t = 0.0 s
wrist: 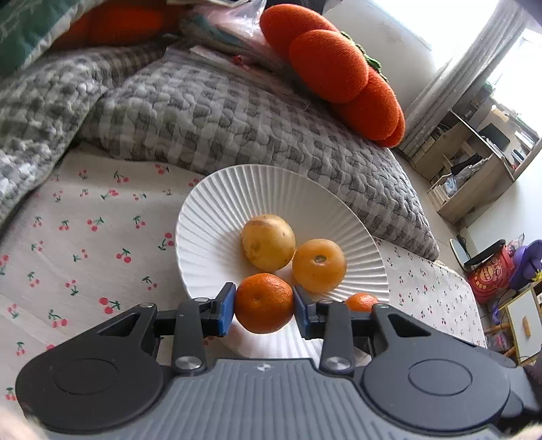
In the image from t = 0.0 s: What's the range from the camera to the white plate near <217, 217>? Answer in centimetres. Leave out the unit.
21.8

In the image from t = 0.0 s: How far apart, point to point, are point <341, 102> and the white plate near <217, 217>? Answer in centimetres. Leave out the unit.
27.5

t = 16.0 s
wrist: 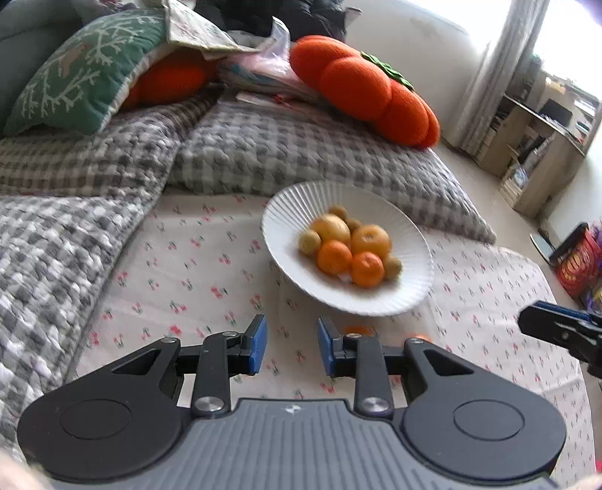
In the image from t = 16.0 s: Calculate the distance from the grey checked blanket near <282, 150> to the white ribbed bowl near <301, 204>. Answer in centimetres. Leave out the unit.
9.5

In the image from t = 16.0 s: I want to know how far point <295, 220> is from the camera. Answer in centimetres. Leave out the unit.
34.4

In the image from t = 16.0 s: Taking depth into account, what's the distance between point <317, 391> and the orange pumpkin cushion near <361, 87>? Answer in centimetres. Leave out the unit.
45.0

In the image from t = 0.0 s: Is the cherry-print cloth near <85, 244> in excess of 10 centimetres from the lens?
yes

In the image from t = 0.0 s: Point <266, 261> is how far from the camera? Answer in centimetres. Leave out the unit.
21.2

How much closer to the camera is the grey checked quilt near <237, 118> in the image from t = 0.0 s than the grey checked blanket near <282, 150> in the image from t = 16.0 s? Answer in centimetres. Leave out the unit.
12.1

